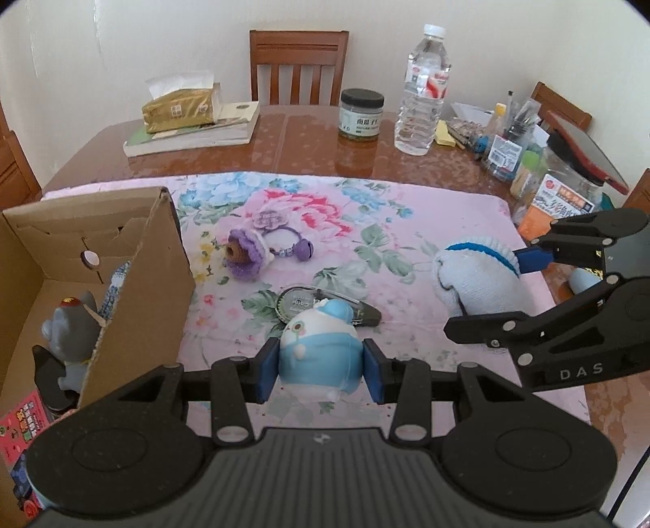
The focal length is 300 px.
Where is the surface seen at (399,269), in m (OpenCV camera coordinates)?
(0.076, -0.004, 0.289)

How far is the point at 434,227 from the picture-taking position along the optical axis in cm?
33.3

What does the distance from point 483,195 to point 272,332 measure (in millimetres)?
346

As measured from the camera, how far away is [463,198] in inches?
14.81

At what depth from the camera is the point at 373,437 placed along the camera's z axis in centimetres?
5.9

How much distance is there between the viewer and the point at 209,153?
42.8 centimetres

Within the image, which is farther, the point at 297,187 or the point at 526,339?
the point at 297,187

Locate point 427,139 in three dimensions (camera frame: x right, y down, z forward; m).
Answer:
(0.172, -0.216, 0.430)

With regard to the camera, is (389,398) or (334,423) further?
(334,423)

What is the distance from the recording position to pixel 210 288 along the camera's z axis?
0.862ft

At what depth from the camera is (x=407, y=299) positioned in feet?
0.869

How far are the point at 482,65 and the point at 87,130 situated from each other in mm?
1958

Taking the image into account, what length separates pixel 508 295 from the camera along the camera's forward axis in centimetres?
15.9

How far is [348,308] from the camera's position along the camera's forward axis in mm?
152

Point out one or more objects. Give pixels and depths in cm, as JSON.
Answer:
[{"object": "floral cloth", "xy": [406, 228], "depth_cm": 32.9}, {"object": "open cardboard box", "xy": [133, 284], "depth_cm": 14.5}]

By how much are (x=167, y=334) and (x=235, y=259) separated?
88 mm

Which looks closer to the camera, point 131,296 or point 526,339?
point 526,339

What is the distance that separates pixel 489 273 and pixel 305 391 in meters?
0.128
